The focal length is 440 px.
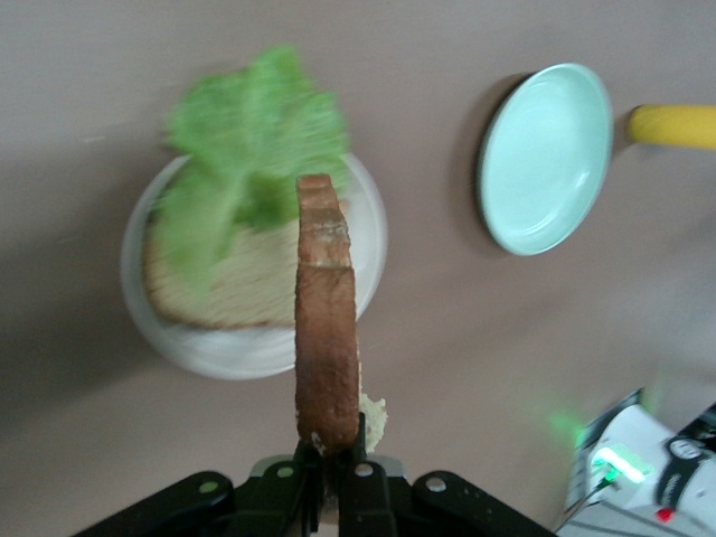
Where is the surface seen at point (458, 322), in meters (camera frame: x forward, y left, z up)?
(0.506, -0.113, -0.058)

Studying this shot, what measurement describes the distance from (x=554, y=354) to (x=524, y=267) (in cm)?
18.6

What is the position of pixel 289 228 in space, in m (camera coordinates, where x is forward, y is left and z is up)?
(0.335, 0.056, 0.034)

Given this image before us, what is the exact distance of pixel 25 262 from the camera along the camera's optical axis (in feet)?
0.890

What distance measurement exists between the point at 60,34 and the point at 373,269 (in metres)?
0.266

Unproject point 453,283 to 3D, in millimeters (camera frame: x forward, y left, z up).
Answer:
(480, -102, -12)

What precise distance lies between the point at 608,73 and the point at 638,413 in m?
0.650

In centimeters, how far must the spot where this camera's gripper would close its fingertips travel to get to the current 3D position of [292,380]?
25.4

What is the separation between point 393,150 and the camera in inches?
15.14

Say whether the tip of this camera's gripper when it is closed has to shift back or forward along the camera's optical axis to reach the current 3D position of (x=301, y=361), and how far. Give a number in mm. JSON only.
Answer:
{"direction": "back", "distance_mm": 40}

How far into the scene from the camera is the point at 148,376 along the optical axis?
1.102 feet

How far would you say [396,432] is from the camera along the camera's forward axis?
0.511m

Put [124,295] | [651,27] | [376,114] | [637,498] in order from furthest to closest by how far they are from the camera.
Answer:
[637,498] > [651,27] > [376,114] > [124,295]

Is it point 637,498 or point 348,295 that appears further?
point 637,498

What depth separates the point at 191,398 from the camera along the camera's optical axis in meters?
0.361

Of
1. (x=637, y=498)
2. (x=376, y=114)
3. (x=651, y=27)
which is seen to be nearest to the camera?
(x=376, y=114)

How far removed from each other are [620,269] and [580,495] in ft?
1.640

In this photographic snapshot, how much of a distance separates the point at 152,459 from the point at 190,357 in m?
0.107

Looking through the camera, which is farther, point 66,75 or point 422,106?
point 422,106

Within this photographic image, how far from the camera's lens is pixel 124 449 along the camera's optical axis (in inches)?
13.57

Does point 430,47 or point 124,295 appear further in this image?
point 430,47

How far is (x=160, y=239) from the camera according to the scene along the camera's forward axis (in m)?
0.282

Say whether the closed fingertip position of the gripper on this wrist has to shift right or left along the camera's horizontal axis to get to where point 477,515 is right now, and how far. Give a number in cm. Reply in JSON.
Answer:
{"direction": "right", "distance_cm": 3.6}

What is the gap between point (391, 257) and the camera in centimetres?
42.2

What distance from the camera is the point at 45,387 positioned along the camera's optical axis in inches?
11.82

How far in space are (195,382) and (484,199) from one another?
1.042 ft

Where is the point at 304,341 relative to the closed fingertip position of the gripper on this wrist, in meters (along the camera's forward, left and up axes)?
(-0.040, 0.006, 0.043)
